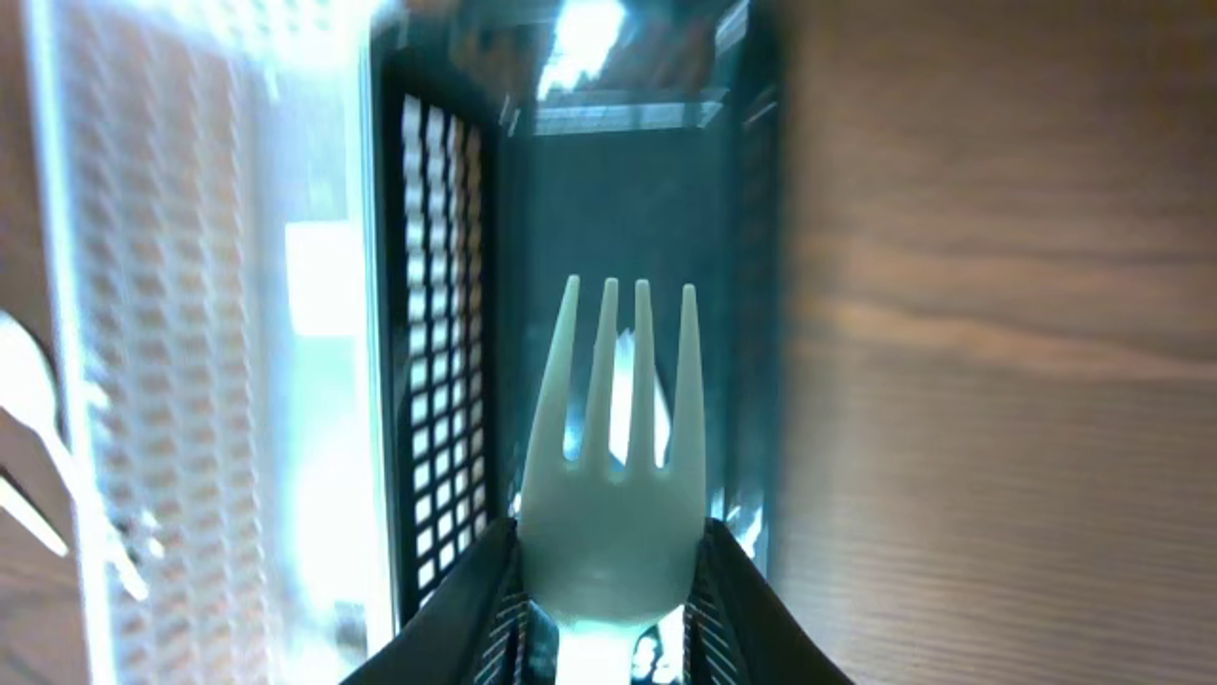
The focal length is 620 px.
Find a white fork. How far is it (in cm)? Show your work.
Position in the image: (611, 522)
Opposite edges: (525, 477), (703, 491)
Size in pixels = √((703 − 525)² + (491 − 477)²) = 179 px
Real size ≈ 2.5 cm
Distance = focal length × real size / size in pixels = 620 × 2.5 / 179 = 8.7 cm
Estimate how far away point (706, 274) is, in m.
0.257
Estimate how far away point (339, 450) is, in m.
0.298
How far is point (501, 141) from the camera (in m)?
0.258
